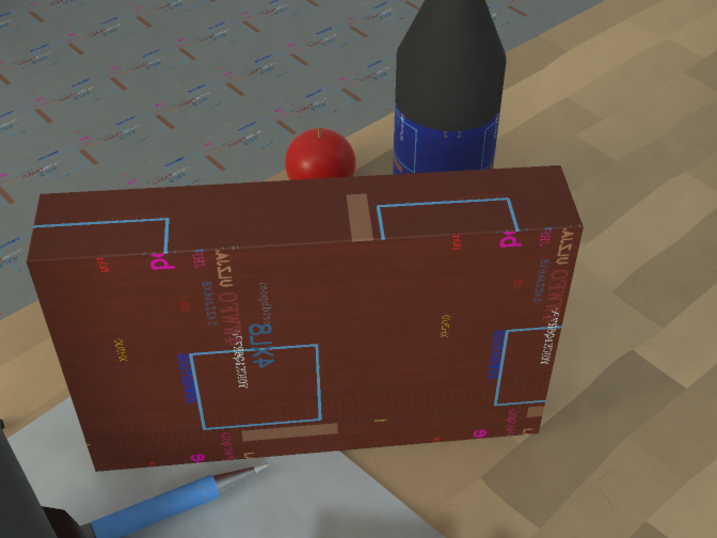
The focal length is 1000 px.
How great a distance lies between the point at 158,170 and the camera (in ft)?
6.165

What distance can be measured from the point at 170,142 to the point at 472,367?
1.414 m

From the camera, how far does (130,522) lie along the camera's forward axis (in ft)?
2.051

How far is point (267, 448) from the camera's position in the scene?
66.7 centimetres

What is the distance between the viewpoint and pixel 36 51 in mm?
2155

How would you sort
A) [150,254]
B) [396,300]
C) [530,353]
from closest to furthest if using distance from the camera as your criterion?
[150,254] → [396,300] → [530,353]

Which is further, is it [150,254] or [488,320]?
[488,320]

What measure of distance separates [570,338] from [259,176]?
3.900ft

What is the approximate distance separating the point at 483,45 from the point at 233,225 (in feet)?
0.736

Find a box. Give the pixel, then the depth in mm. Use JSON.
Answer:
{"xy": [306, 311], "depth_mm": 575}

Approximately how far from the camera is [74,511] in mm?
646

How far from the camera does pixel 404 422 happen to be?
661 mm

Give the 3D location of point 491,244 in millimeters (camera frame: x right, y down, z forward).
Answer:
(74, -13, 551)

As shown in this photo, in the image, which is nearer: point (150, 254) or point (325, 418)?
point (150, 254)

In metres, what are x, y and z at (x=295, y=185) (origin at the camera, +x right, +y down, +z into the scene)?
(-0.036, -0.048, 0.571)

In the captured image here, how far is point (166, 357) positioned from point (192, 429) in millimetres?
73

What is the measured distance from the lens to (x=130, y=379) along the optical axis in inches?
23.74

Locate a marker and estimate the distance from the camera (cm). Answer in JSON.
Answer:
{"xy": [166, 504], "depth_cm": 63.2}

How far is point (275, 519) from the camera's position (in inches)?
25.24
